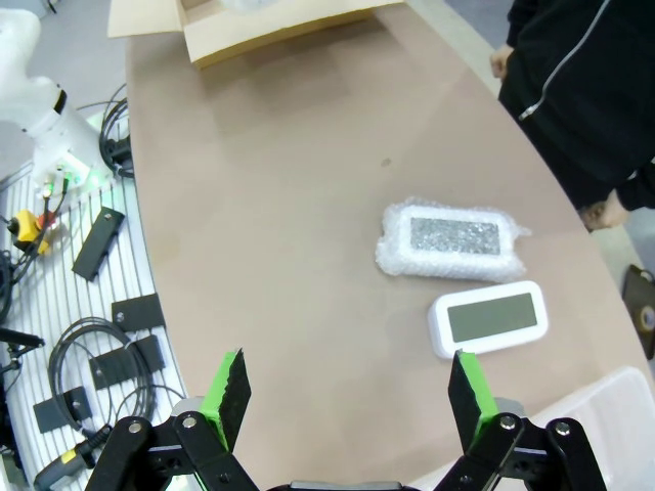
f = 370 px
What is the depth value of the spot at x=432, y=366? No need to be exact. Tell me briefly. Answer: It's roughly 414 millimeters from the lens.
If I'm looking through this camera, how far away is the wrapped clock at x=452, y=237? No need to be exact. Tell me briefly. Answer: 412 millimeters.
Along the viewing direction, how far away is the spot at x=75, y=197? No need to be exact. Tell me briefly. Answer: The depth is 678 millimeters.
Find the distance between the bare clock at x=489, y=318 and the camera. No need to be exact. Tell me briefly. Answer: 384 millimeters or so.
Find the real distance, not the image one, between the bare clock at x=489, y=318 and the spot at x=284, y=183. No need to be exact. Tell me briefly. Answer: Close to 319 millimeters.
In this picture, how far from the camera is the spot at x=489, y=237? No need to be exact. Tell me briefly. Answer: 411 millimeters, roughly.
